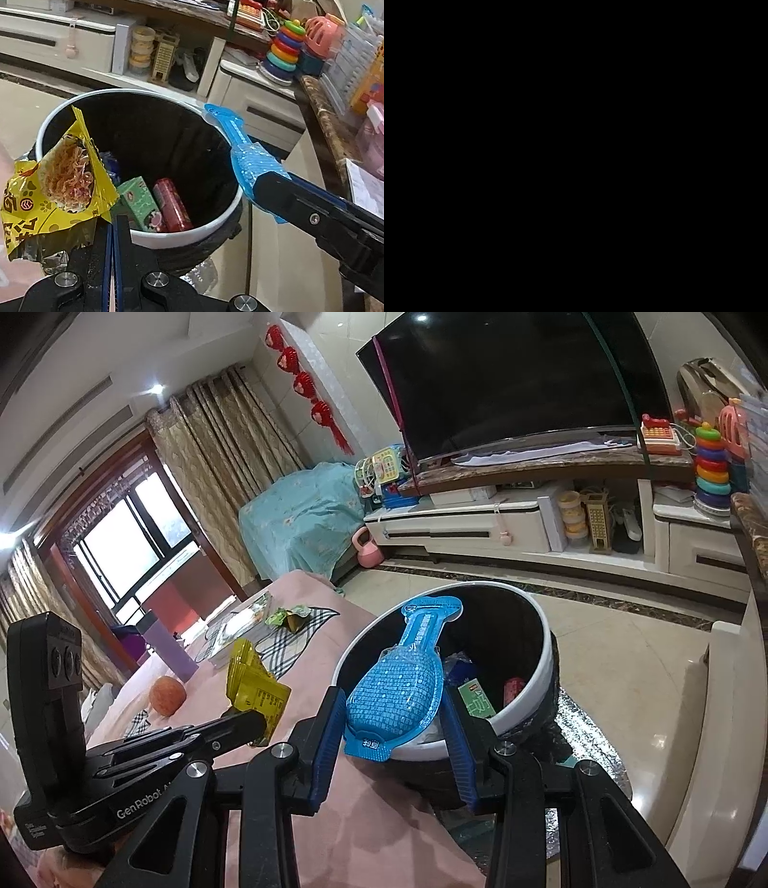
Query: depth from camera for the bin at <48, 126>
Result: I'd say 24.5 cm.
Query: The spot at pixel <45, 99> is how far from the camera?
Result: It's roughly 103.0 cm from the lens.
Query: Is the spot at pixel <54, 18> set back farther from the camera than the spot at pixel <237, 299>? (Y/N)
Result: Y
